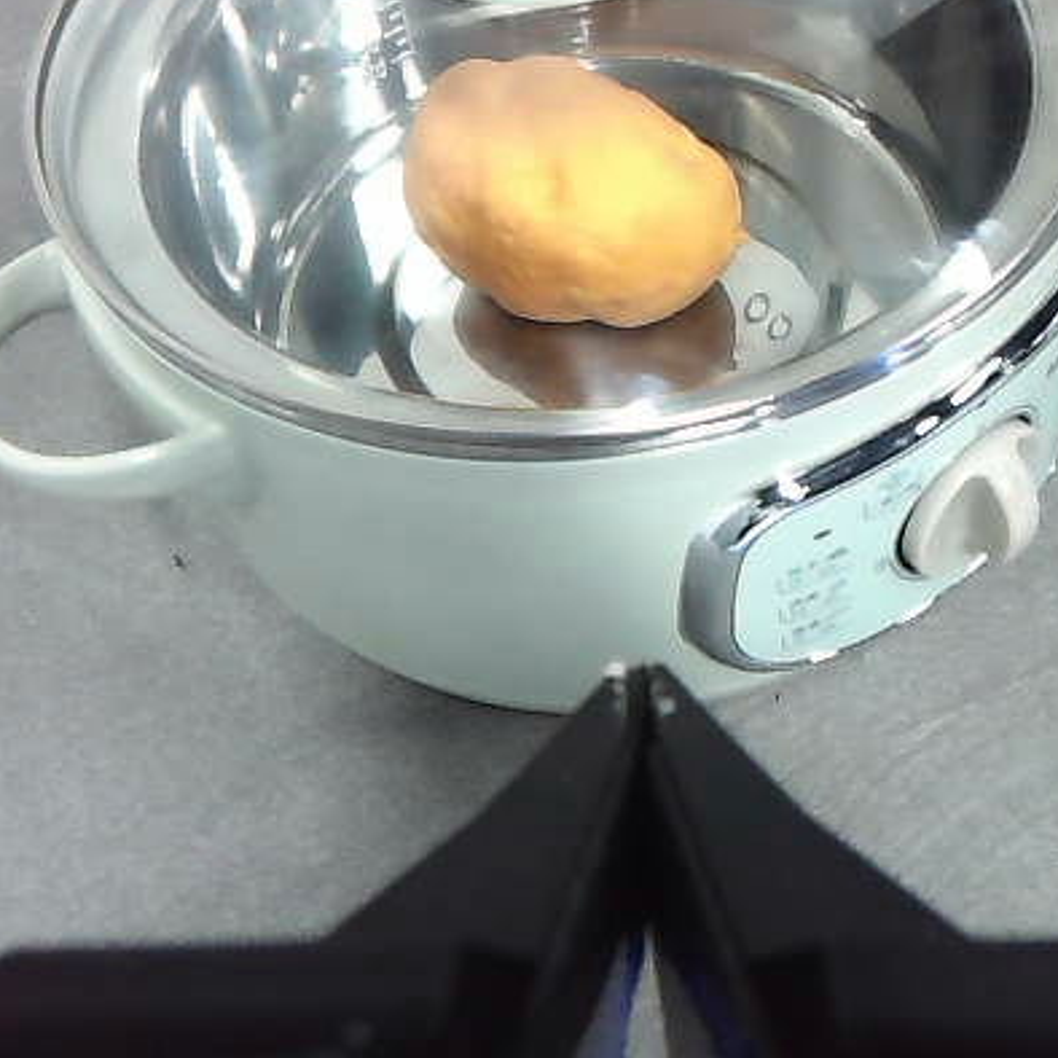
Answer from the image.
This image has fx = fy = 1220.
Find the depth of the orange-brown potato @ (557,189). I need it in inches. Roughly 12.1 inches
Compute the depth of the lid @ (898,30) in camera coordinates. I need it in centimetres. Roughly 31.7 centimetres
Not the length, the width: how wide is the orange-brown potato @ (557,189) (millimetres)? Roughly 90 millimetres
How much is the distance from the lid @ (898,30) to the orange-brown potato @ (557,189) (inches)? Roughly 3.9 inches
